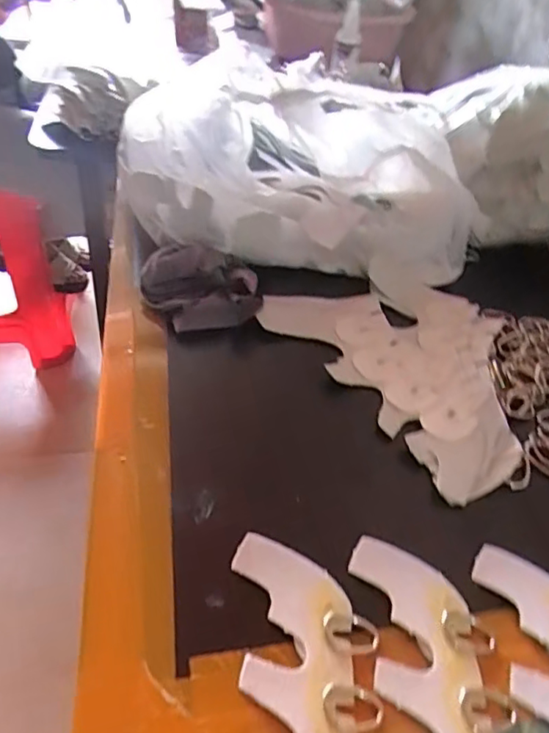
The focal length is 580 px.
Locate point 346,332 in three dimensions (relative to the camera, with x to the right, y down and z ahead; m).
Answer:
(0.057, -0.027, 0.461)

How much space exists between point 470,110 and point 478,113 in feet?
0.040

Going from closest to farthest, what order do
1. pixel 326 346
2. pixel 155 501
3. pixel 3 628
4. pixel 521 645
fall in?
1. pixel 521 645
2. pixel 155 501
3. pixel 326 346
4. pixel 3 628

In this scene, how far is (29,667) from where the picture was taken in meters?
1.042

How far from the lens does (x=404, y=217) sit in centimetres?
53.3

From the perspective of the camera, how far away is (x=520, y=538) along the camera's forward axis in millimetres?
356

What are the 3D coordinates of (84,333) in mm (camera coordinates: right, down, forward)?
(-535, -94, 1620)

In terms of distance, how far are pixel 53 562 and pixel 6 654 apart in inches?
6.68

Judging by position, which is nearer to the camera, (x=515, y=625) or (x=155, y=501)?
(x=515, y=625)

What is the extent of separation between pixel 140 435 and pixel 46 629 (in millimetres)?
902

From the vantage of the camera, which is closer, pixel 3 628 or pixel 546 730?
pixel 546 730

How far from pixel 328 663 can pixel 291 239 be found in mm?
341

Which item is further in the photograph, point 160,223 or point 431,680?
point 160,223

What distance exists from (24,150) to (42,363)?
540mm

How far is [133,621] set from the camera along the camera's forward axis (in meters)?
0.286

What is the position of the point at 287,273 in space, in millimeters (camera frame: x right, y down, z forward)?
(12, -83, 519)

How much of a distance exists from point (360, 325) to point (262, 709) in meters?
0.291

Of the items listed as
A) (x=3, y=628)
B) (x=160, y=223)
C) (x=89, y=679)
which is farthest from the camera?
(x=3, y=628)

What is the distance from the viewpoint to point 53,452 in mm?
1275

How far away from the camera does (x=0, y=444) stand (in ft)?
4.227

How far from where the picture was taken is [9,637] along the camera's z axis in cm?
106.1

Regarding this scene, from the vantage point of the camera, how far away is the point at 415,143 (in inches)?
21.55

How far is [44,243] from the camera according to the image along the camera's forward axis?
1.359 m
